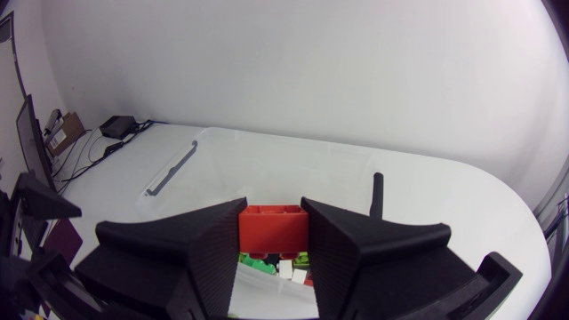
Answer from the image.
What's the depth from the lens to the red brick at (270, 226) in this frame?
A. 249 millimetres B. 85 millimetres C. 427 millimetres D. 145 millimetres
B.
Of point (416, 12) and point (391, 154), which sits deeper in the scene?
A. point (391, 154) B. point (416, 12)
A.
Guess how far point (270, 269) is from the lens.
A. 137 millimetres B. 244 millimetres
B.
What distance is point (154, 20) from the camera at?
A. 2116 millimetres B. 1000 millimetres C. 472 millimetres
C.
